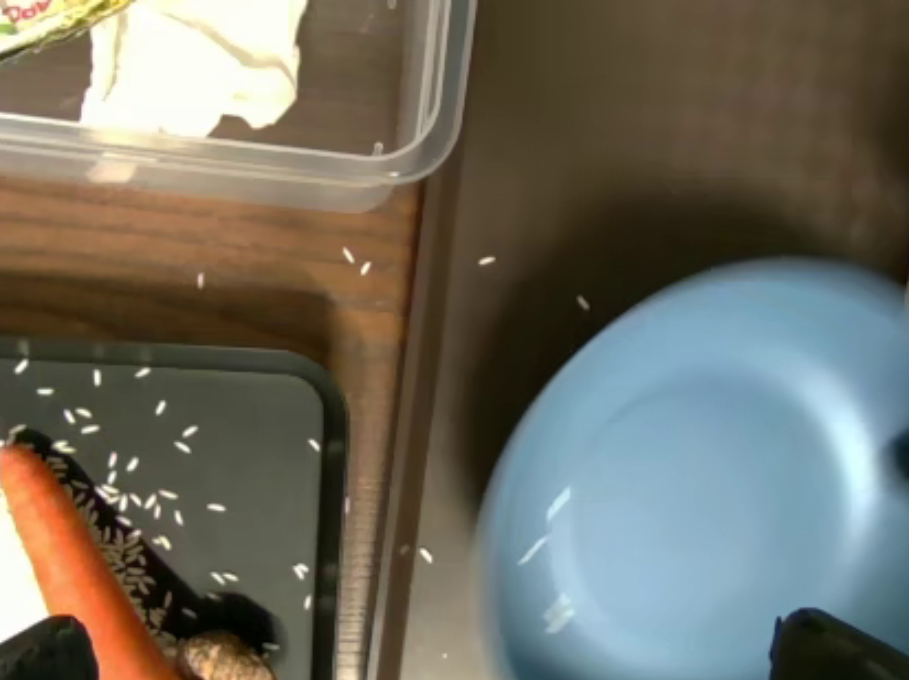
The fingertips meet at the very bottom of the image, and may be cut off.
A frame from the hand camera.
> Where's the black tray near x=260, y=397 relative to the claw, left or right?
The black tray near x=260, y=397? left.
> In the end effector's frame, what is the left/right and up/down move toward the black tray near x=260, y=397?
Go 2.7 in left and 2.1 in down.
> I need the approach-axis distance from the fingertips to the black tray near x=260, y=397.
7.3 in more.
